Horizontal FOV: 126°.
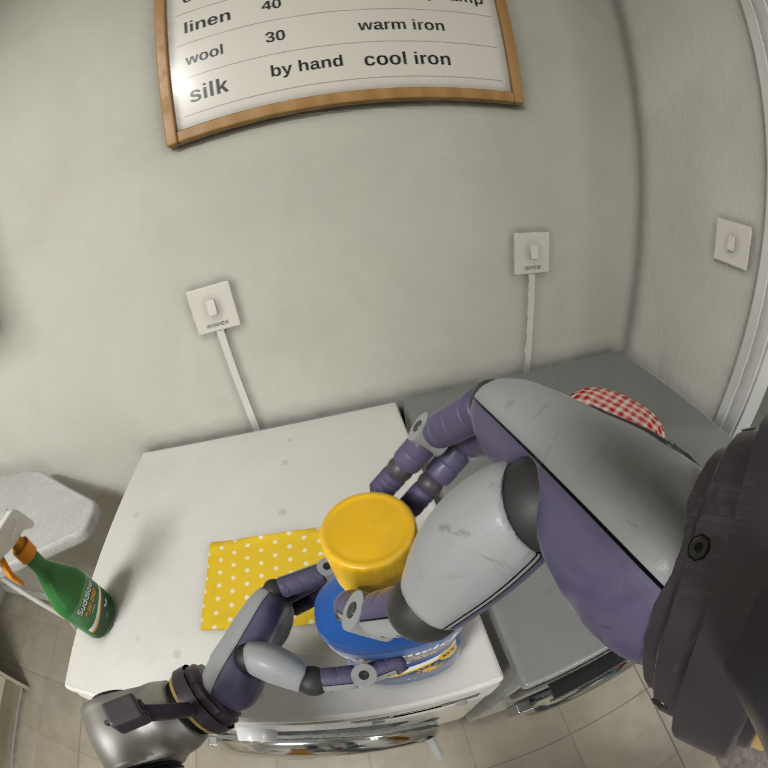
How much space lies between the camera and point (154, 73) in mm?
326

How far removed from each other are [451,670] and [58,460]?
102.6 centimetres

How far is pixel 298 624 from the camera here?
13.41 inches

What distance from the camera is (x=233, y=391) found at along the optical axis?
2.155 feet

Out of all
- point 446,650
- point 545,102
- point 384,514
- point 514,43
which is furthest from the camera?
point 545,102

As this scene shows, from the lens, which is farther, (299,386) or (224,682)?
(299,386)

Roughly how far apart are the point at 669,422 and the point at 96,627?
103.2cm

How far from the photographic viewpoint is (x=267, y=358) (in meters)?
0.64

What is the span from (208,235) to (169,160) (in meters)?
0.16

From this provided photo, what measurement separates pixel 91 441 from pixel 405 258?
83.9cm

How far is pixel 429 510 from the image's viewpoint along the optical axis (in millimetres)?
477

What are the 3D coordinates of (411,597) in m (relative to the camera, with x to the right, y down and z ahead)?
(0.008, 0.060, 0.086)

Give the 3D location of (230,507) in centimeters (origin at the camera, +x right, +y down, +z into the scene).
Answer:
(-25.5, 20.5, 51.8)

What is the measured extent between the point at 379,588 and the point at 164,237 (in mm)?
614

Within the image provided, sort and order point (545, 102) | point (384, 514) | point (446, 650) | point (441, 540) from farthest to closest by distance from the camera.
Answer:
point (545, 102)
point (446, 650)
point (384, 514)
point (441, 540)

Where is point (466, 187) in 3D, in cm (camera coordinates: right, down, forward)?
(14.7, -35.0, 54.4)

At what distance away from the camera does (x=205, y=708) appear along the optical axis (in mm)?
150

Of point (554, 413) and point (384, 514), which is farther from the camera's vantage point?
point (384, 514)

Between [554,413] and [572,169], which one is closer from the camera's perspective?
[554,413]

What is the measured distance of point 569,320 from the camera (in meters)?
0.72

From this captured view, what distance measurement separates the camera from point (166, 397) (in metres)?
0.63

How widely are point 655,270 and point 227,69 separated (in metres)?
0.96

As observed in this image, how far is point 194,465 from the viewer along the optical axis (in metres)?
0.62
